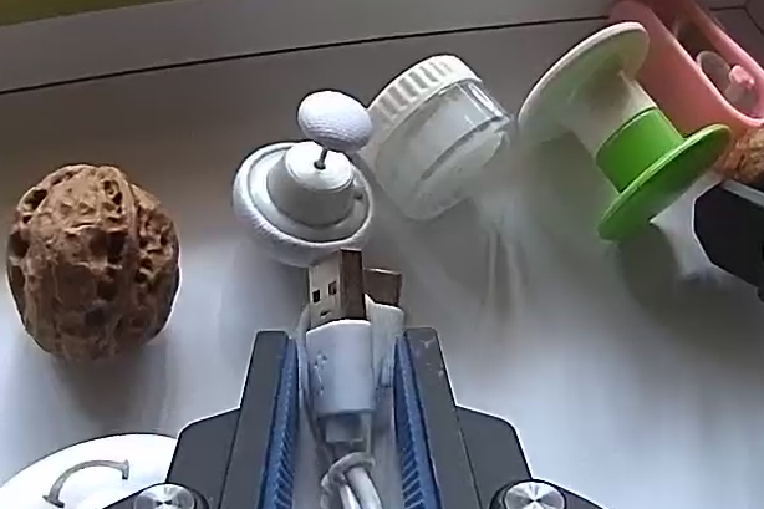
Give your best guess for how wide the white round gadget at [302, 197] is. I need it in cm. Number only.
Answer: 2.7
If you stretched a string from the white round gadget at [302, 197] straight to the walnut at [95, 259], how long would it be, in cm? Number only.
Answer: 3.7
